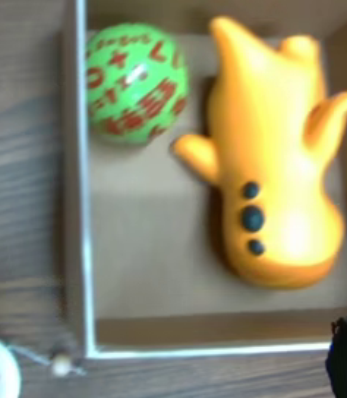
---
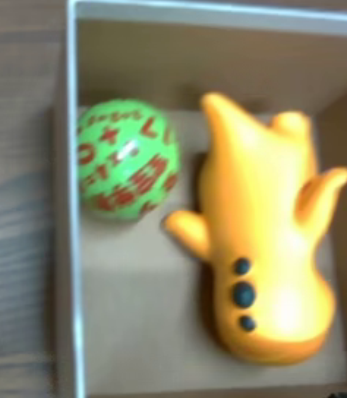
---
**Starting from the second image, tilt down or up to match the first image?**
down

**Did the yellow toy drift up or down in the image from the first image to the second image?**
down

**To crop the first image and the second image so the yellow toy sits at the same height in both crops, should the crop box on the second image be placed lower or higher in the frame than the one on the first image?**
lower

